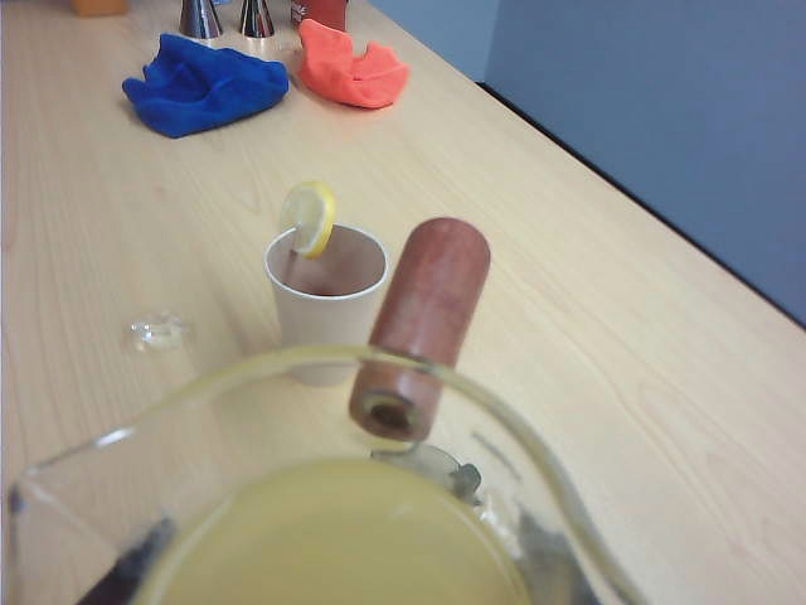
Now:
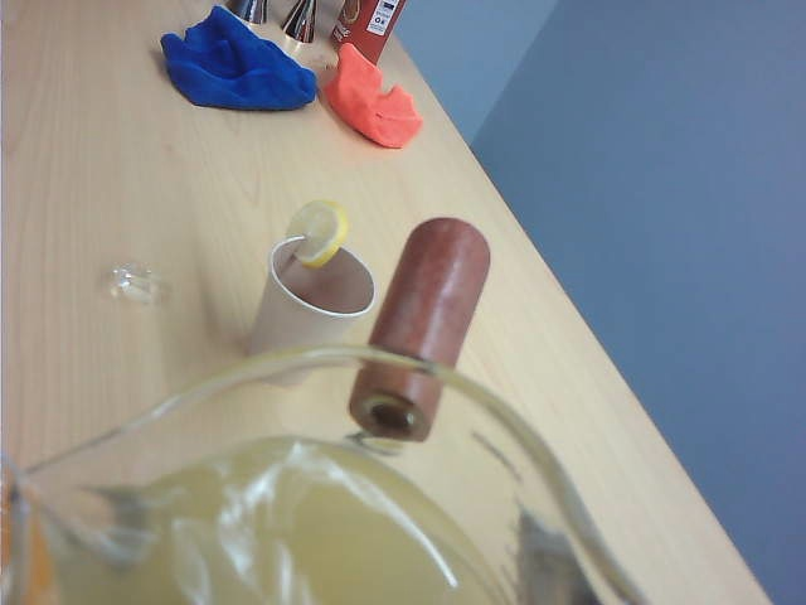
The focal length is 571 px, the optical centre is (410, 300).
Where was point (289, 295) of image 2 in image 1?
[297, 295]
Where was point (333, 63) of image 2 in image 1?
[298, 46]
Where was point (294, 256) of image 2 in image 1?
[293, 252]
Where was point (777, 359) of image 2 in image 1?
out of view
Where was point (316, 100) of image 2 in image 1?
[292, 88]
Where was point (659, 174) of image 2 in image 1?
[690, 29]
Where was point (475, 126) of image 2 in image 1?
[485, 54]
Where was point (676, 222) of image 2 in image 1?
[726, 72]
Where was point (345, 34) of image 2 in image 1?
[302, 12]
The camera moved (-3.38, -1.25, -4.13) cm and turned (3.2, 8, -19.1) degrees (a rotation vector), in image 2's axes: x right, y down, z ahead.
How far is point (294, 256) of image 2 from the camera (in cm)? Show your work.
Same point in image 1: (293, 252)
Lens distortion: small
Corrected for the turn = (293, 252) rotated by (-3.2, -8, 19.1) degrees = (227, 232)
Shift in x = 227 − 294 = -67 px
Pixels from centre = 227 − 410 = -183 px
Depth = (focal length × move right − pixels from centre × move ahead) / shift = (571 × (-3.38) − (-183) × (-4.13)) / (-67) = (-1929.98 − 755.79) / (-67) = -2685.77 / (-67) = 40.1 cm
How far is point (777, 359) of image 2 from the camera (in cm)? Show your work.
Same point in image 1: out of view, so can't triangulate
Depth ≈ 146.4 cm
